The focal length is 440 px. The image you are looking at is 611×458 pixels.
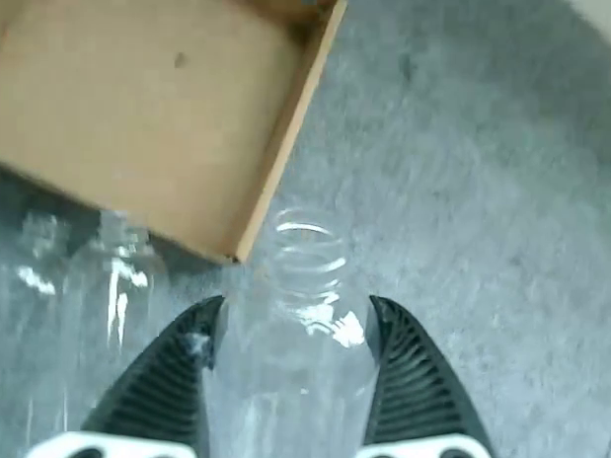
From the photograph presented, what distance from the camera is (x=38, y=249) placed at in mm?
222

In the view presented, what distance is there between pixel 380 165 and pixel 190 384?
221mm

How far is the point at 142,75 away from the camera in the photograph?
246 mm

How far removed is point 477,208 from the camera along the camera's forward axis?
0.31 meters

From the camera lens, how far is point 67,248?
0.23m

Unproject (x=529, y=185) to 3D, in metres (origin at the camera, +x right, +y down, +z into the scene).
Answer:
(0.166, -0.033, 0.329)

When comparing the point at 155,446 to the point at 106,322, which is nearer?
the point at 155,446

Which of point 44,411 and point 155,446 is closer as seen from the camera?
point 155,446

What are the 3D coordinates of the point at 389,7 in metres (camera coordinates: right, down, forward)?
(0.057, -0.151, 0.304)

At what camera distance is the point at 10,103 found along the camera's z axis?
22.4 cm

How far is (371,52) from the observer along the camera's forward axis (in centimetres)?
29.6

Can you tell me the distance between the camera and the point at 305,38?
0.916 feet

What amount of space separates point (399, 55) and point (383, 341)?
24.8 cm

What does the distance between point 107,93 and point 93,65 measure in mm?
16

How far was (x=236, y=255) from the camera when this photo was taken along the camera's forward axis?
208 millimetres

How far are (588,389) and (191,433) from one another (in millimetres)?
338

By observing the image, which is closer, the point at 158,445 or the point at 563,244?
the point at 158,445

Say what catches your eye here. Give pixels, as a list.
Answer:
- bottle (307,275)
